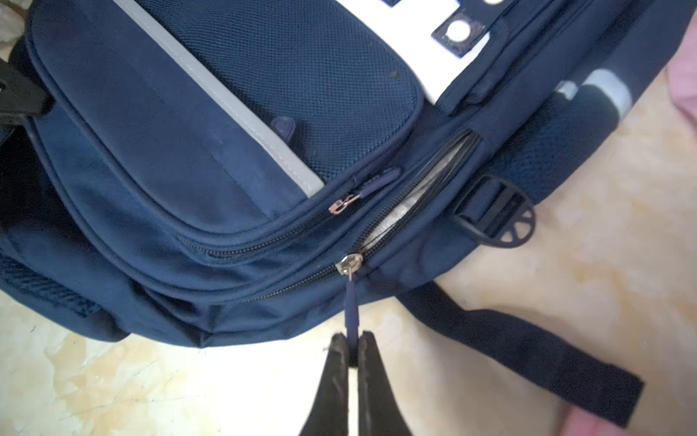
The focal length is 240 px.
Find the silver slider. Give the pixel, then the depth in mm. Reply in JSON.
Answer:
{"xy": [350, 263], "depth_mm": 119}

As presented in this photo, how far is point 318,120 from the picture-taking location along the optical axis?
0.407ft

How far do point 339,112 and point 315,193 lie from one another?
0.044 m

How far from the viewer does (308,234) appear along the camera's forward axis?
11.7 centimetres

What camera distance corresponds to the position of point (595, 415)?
0.123 metres

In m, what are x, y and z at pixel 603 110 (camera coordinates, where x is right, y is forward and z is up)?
(0.136, 0.129, 0.053)

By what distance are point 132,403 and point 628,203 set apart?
0.337m

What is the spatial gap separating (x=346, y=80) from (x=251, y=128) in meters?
0.055

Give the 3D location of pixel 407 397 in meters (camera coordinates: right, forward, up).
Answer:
(0.034, 0.138, -0.095)

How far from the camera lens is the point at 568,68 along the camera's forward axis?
0.133 metres

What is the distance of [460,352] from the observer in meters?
0.142

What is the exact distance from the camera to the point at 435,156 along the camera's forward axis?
126 millimetres

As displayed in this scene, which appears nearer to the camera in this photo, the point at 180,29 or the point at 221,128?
the point at 221,128

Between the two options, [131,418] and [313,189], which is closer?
[313,189]

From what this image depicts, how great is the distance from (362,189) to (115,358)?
20.1cm

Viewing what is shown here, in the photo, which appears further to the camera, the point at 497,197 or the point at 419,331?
the point at 419,331

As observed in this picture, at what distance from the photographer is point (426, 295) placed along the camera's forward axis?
0.475 feet

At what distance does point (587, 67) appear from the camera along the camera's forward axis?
0.441 feet
